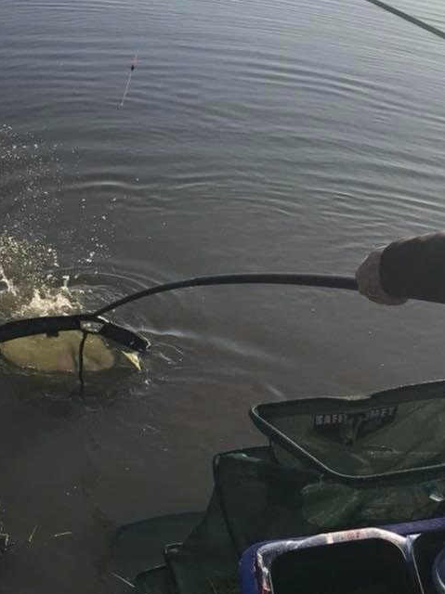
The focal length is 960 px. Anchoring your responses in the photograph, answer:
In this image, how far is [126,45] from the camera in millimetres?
8929

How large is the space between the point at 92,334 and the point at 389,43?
6610 millimetres

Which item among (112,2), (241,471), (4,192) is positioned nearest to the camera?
(241,471)

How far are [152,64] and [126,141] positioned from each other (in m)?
1.81

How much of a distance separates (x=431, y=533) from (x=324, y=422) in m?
0.84

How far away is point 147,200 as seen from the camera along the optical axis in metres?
6.27

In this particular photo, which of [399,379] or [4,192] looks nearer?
[399,379]

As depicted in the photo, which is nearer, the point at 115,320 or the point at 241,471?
the point at 241,471

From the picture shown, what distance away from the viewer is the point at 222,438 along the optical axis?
4434 millimetres

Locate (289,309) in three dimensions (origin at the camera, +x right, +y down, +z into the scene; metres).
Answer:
(0.37, 0.07, 5.36)

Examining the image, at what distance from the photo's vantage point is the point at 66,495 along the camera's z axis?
4.06m

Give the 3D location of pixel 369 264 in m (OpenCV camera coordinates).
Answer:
(0.33, -0.07, 2.16)

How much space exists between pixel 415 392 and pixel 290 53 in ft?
22.0

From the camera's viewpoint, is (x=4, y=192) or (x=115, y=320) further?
(x=4, y=192)

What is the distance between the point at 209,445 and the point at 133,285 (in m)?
1.31

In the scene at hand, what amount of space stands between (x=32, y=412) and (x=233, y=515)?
69.3 inches

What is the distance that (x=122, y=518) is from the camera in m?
3.97

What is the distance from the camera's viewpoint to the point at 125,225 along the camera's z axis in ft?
19.5

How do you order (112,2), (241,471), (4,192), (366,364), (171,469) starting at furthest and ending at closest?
(112,2), (4,192), (366,364), (171,469), (241,471)

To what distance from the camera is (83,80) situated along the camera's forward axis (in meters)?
8.04

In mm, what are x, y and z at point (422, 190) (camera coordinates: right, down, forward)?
(1461, -777, 6884)

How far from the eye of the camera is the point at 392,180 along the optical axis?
697cm

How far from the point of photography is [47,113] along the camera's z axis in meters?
7.33
